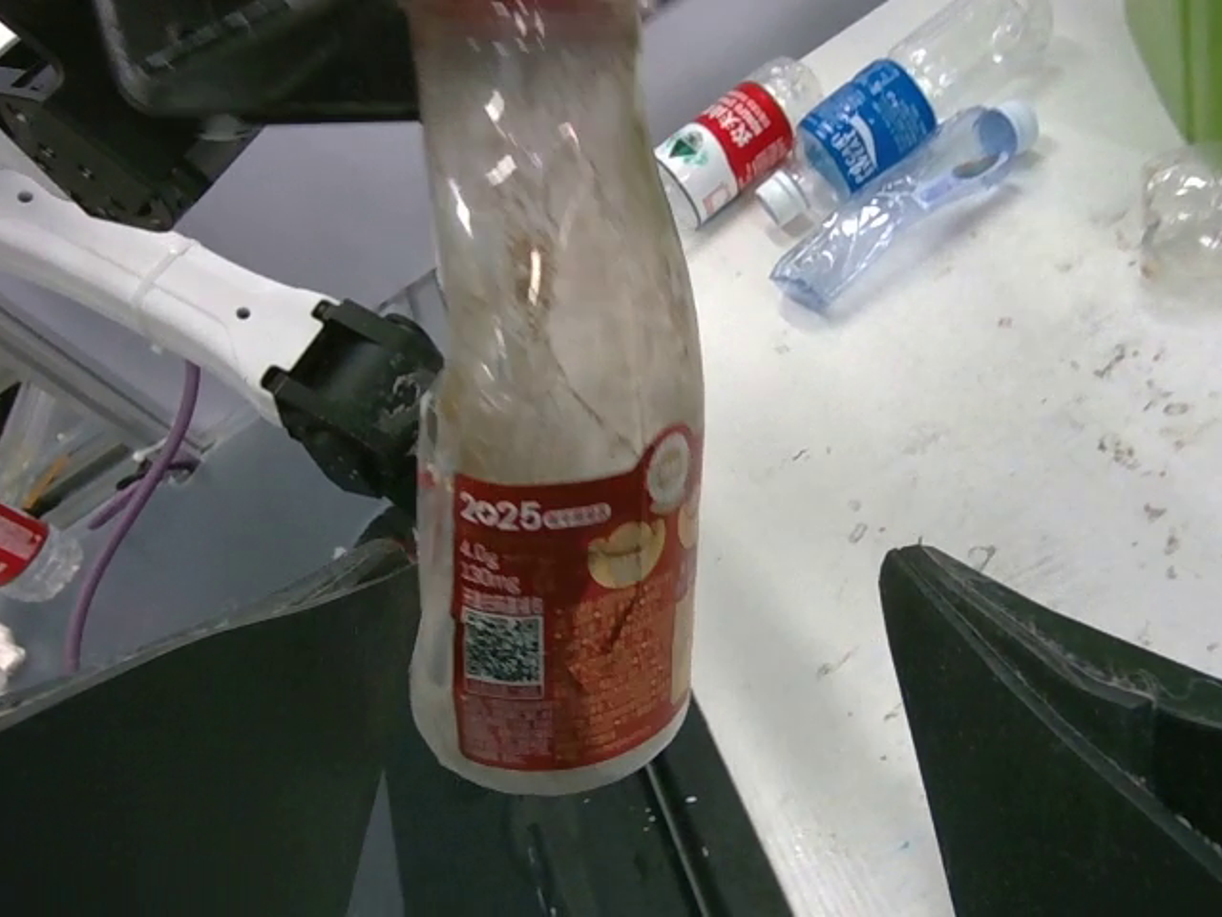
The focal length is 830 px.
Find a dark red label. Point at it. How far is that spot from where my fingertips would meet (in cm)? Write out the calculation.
Where the fingertips would meet: pixel (649, 559), depth ≈ 14.9 cm
Dark red label: pixel (573, 553), depth ≈ 11.7 cm
Ahead = object depth - fingertip depth = 11.7 - 14.9 = -3.2 cm
Right of the fingertips ≈ -1.0 cm
Down from the fingertips ≈ -0.5 cm
Distance = √(ahead² + right² + down²) = √((-3.2)² + (-1.0)² + (-0.5)²) = 3.4 cm
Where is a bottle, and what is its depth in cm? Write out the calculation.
Location: (562, 425)
Opposite edges: (428, 397), (701, 397)
Size in the image = 701 - 428 = 273 px
True size ≈ 4.0 cm
Distance from the camera = focal length · true size / size in the image = 830 · 4.0 / 273 = 12.2 cm
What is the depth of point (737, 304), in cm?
54.7
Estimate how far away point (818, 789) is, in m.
0.345
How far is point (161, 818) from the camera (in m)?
0.073
